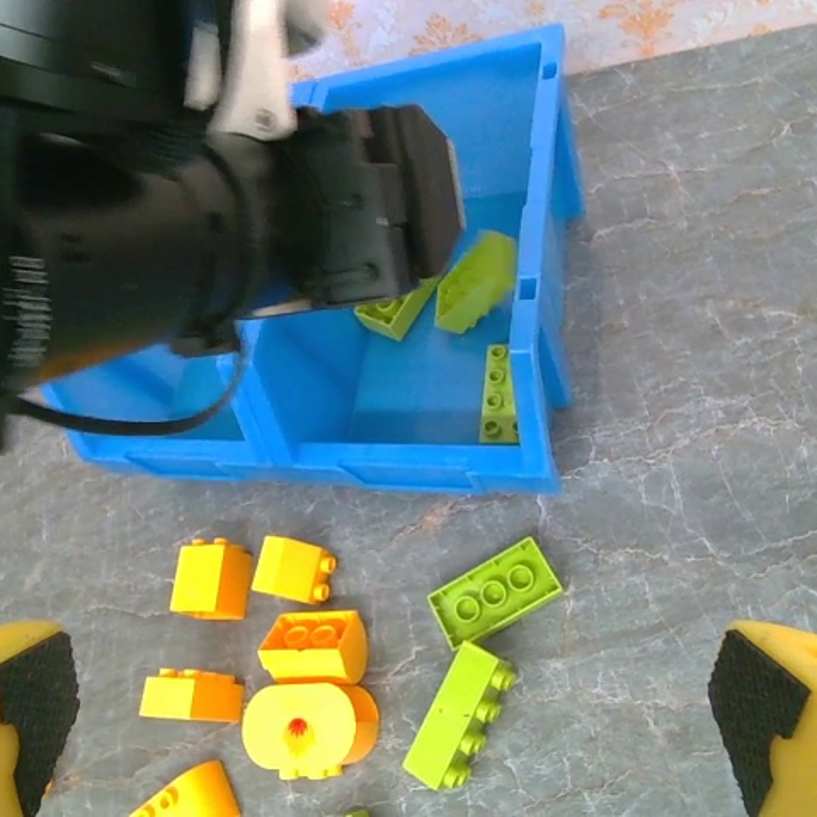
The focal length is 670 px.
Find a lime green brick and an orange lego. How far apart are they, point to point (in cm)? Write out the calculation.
Lime green brick: at (497, 400), depth ~ 38.2 cm
Orange lego: at (293, 571), depth ~ 37.5 cm
Offset across the image ~ 15.1 cm
Depth offset = 38.2 - 37.5 = 0.7 cm
Distance = sqrt(offset across the image**2 + depth offset**2) = sqrt(15.1**2 + 0.7**2) = 15.1 cm
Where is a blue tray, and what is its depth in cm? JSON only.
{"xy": [339, 404], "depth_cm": 41.5}
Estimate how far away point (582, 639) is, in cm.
32.7
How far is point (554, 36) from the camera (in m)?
0.35
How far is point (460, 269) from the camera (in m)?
0.41
